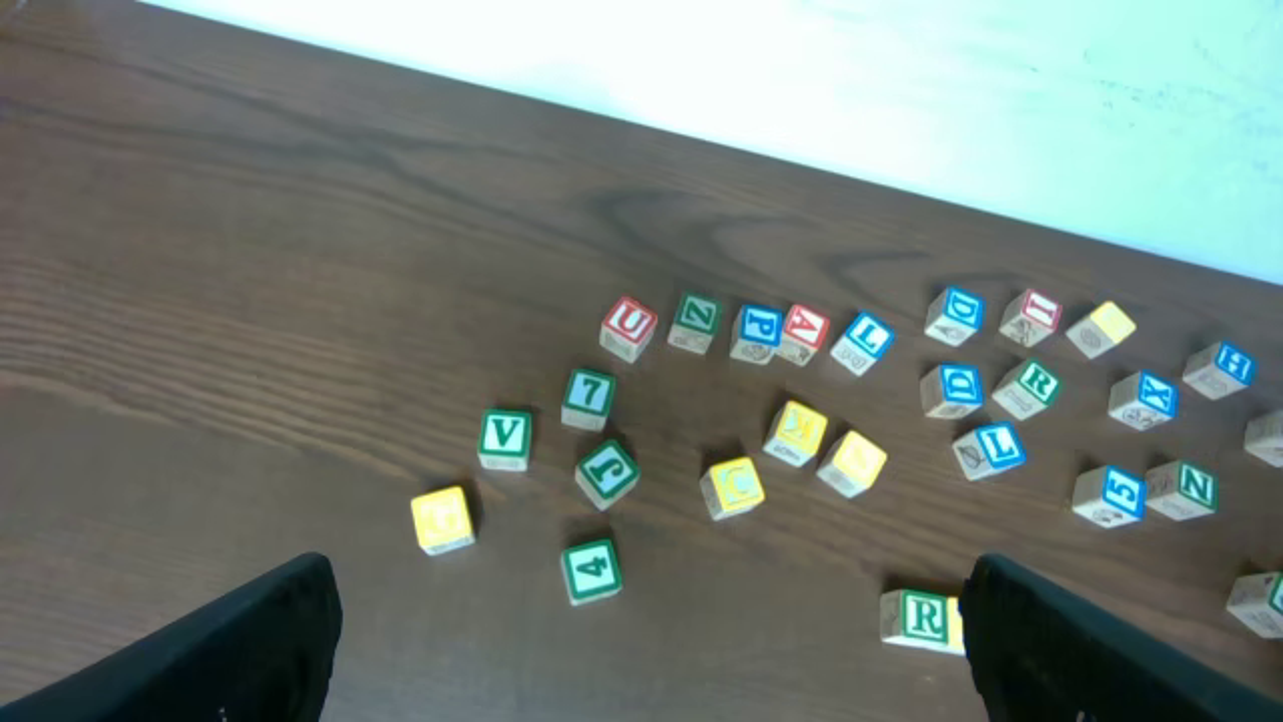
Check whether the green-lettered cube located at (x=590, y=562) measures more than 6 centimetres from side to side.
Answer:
No
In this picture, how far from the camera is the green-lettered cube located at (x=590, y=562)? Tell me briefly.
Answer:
The green-lettered cube located at (x=590, y=562) is at a depth of 38.6 centimetres.
